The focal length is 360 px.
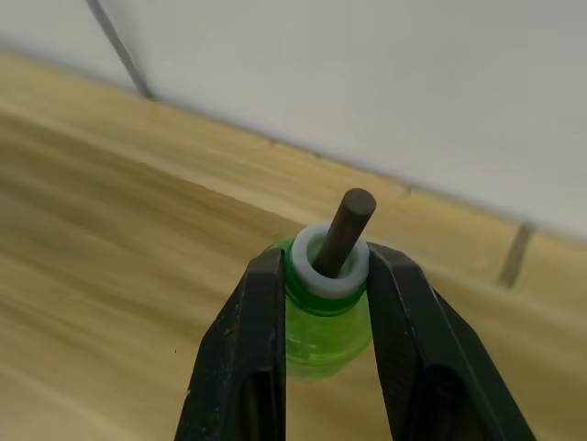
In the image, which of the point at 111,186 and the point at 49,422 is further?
the point at 111,186

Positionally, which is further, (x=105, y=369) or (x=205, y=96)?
(x=205, y=96)

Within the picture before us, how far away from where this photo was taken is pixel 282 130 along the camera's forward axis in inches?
10.31

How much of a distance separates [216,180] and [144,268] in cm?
7.3

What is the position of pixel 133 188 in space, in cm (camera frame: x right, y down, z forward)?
(-10.5, -2.1, 23.6)

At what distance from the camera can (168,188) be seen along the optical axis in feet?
0.778

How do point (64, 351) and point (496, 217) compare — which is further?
point (496, 217)

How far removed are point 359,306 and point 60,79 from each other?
320 millimetres

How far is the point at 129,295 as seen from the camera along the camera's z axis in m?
0.201

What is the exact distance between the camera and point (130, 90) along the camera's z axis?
0.302 m

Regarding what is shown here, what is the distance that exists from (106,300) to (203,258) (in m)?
0.057

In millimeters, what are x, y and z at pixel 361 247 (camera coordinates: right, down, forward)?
(18, 7, 91)

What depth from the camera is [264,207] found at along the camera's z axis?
0.761ft

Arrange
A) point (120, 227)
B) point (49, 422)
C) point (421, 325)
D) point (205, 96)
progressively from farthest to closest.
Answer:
point (205, 96) → point (120, 227) → point (49, 422) → point (421, 325)

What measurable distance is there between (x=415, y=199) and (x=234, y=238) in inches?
4.76

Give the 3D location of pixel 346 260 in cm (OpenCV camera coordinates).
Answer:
(1.4, 1.0, 9.1)

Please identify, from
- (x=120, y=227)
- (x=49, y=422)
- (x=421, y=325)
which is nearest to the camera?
(x=421, y=325)

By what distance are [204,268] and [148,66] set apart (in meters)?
0.165

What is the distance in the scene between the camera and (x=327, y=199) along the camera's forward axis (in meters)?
0.235

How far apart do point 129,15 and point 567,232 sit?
1.029ft

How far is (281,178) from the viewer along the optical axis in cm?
24.3

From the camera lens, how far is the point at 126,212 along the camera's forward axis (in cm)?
22.8

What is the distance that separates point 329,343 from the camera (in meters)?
0.099
